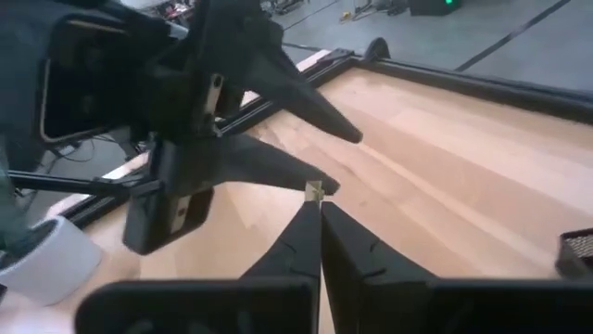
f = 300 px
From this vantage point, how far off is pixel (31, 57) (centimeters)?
The range from the camera to pixel (31, 57) is 10.2 cm.
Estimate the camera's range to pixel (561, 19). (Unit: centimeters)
Relative to the camera, pixel (561, 19) sits at a depth of 195.9 cm.
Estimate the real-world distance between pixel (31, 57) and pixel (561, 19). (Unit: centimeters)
The vector from pixel (31, 57) to pixel (561, 19) has a length of 276.2 cm.
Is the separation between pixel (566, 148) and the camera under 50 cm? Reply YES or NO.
YES
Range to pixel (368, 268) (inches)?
Pixel (368, 268) is at a depth of 2.4 in.
